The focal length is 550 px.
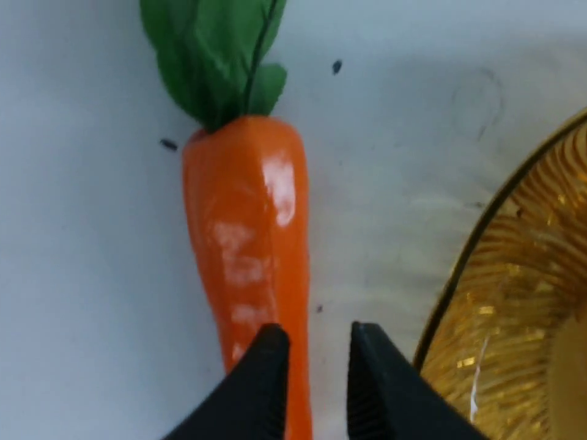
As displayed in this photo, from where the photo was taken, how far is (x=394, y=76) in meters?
0.201

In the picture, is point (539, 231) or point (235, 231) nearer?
point (235, 231)

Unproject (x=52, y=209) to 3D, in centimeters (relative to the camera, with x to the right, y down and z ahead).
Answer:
(-8.2, -0.4, 19.1)

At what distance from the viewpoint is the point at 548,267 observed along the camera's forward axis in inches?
8.16

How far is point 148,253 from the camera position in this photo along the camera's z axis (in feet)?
0.648

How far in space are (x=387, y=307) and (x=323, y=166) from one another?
2.37 inches

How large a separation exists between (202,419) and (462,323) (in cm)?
14.8

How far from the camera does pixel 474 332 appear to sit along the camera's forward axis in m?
0.206

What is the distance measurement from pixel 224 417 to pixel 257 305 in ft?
0.296

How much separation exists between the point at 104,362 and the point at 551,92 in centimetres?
19.4

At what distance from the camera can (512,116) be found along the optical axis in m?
0.209

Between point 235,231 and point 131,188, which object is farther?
point 131,188

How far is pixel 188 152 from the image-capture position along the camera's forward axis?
18.0 centimetres

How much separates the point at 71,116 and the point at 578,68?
0.185 m

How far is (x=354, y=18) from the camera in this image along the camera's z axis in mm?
196

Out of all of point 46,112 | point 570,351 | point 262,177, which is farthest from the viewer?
point 570,351

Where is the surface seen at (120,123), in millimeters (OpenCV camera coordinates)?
(-59, -33, 190)

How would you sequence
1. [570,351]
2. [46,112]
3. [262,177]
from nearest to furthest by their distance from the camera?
[262,177] → [46,112] → [570,351]

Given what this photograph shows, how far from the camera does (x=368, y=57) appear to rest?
198 millimetres

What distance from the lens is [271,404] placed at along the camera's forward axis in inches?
3.37

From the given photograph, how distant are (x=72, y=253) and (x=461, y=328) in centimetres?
14.3

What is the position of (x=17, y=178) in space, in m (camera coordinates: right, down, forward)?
(-0.092, -0.014, 0.188)
